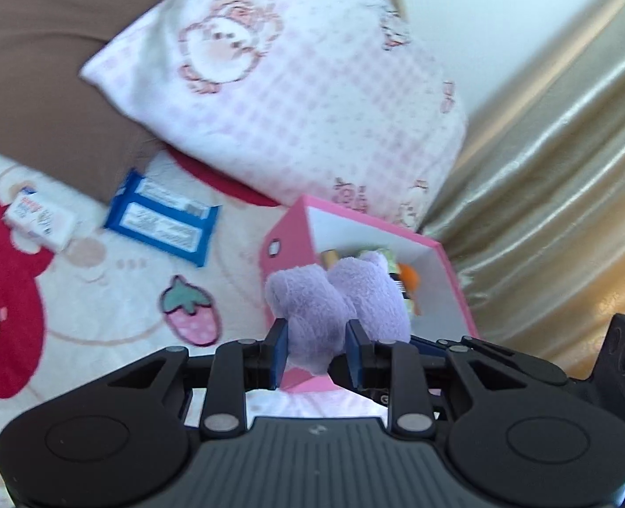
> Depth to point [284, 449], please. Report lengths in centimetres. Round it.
It's about 5 centimetres away.
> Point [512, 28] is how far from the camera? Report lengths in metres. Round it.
Its depth is about 0.57 metres.
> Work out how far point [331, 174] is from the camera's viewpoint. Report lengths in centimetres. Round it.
It's 50 centimetres away.
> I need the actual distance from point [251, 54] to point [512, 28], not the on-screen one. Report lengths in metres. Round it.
About 0.71 metres.
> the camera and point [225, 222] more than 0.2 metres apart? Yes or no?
Yes.
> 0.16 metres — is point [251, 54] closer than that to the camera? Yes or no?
No.
